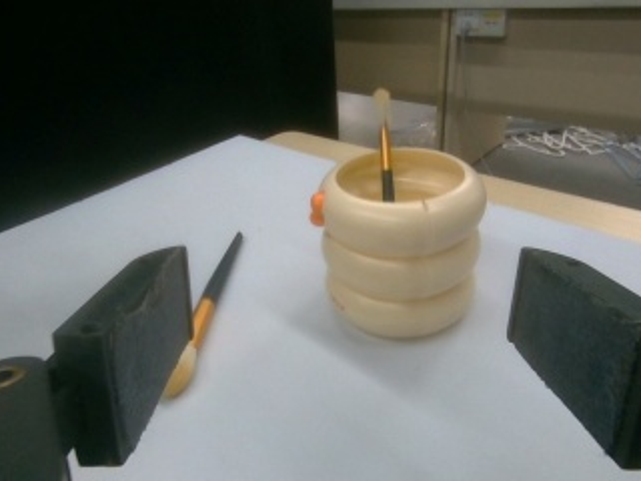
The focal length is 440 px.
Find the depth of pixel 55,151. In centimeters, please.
65.1 cm
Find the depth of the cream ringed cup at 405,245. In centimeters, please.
23.9 cm
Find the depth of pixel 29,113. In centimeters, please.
60.9 cm
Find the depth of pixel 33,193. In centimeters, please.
63.4 cm
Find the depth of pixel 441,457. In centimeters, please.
21.7 cm
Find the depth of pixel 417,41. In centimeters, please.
153.9 cm
